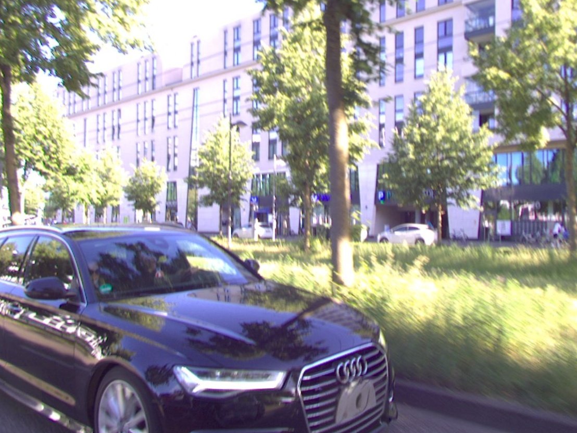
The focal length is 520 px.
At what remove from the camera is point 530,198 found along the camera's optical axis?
129ft

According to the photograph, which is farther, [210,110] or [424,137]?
[210,110]

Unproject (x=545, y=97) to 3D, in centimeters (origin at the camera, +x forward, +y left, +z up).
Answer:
(1476, -739, 333)

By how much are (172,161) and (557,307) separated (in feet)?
223

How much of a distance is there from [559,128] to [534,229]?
26.2 m

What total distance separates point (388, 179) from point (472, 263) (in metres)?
14.2

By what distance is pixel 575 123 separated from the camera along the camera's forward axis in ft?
48.1

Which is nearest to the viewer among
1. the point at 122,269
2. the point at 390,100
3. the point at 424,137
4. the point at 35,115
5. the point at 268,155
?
the point at 122,269

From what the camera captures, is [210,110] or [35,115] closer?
[35,115]

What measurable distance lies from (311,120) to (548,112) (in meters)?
8.04

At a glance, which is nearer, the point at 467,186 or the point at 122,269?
the point at 122,269

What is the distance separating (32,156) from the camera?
1618 inches

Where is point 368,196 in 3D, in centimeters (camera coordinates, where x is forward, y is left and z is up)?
(4913, -759, 190)

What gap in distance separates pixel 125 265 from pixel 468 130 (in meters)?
26.2

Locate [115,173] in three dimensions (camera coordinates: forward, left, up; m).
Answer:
(56.36, 18.62, 4.46)

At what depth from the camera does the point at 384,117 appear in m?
47.9

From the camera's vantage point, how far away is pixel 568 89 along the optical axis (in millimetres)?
14465

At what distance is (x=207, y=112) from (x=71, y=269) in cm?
6268

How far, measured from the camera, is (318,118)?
1877cm

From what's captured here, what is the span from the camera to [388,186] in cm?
2920

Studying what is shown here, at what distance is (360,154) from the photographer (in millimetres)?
20230

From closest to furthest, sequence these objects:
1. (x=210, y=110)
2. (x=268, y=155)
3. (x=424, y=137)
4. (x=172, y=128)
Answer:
(x=424, y=137), (x=268, y=155), (x=210, y=110), (x=172, y=128)

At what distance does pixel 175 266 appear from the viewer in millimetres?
5239
